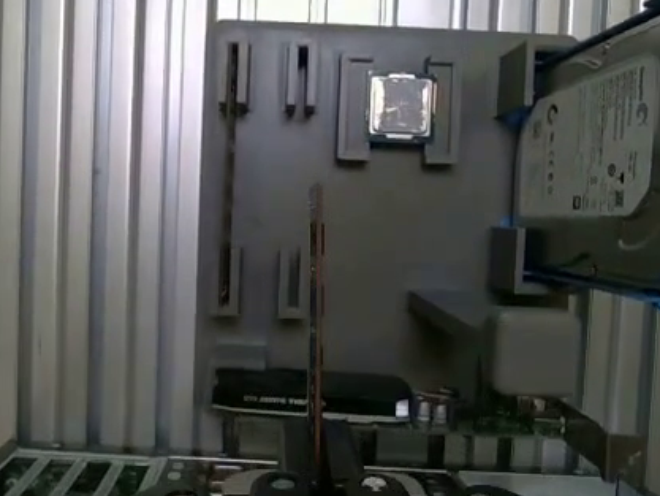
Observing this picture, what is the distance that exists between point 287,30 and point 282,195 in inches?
3.51

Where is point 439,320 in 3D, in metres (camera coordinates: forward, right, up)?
(0.293, 0.049, -0.033)

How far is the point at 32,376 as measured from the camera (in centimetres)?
33.8

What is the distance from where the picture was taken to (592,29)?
0.36m

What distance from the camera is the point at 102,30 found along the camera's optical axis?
333mm

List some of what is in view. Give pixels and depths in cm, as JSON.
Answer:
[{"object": "chip", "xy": [404, 110], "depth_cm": 33.3}, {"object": "drive", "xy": [618, 175], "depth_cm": 25.6}]

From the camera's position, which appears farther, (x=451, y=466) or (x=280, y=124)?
(x=451, y=466)

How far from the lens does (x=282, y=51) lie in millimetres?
336

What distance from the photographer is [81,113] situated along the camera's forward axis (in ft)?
1.10

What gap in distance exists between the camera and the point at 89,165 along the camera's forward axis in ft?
1.10

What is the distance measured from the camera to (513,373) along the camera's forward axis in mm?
217

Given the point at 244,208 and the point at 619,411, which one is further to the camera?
the point at 619,411

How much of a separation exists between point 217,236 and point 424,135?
4.82 inches

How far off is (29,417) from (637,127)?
0.33m

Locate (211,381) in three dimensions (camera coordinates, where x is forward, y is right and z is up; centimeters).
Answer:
(34.2, -6.6, -7.4)

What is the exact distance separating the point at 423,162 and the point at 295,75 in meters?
0.08

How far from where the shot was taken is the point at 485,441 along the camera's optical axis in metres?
0.37
